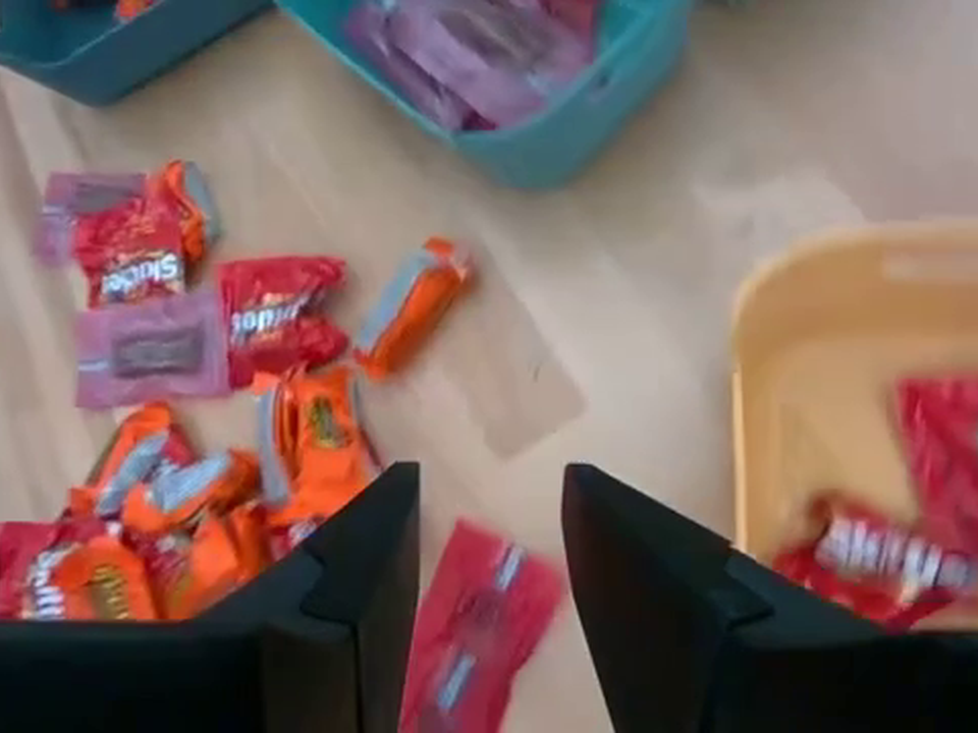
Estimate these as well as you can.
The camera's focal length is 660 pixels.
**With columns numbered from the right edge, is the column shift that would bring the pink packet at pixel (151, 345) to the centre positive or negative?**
Negative

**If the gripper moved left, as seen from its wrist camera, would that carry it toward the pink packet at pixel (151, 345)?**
Yes

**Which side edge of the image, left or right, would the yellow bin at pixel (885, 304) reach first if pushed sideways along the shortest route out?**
Right

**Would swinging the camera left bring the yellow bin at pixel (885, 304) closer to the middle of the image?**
No

